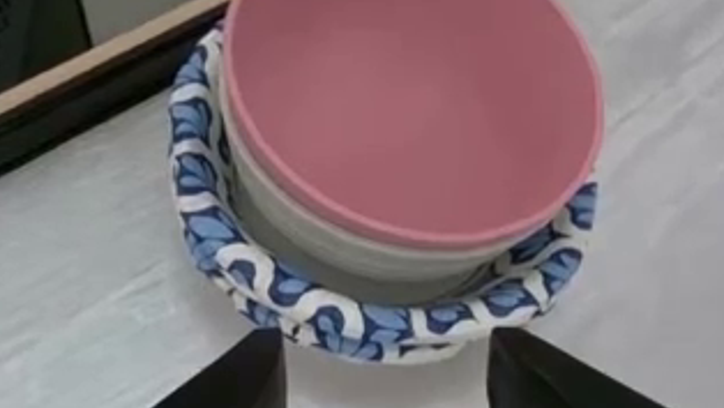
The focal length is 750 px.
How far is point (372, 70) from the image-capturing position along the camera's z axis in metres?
0.316

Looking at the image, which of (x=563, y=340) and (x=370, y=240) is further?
(x=563, y=340)

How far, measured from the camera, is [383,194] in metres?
0.291

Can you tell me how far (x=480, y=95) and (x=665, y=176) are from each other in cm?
15.5

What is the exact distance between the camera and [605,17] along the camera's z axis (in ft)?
1.552

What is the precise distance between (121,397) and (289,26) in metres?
0.170

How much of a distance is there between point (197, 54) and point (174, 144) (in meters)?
0.045

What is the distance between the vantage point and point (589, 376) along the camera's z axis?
8.9 centimetres

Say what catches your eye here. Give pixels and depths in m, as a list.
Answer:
- blue-patterned scalloped bowl (264, 284): 0.270 m
- pink bowl (409, 77): 0.322 m

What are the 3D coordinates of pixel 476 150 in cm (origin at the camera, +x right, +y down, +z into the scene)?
(4.6, -2.1, 30.8)

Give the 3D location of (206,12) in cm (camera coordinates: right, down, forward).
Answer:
(-8.4, -10.2, 39.8)

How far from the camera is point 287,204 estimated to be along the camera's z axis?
0.263 meters

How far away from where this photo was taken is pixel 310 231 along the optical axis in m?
0.268

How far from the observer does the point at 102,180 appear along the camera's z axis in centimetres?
35.8

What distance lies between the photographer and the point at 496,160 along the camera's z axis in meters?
0.304

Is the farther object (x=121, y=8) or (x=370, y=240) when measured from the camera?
(x=121, y=8)

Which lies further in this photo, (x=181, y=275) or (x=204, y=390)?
(x=181, y=275)

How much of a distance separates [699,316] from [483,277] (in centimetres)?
13.0
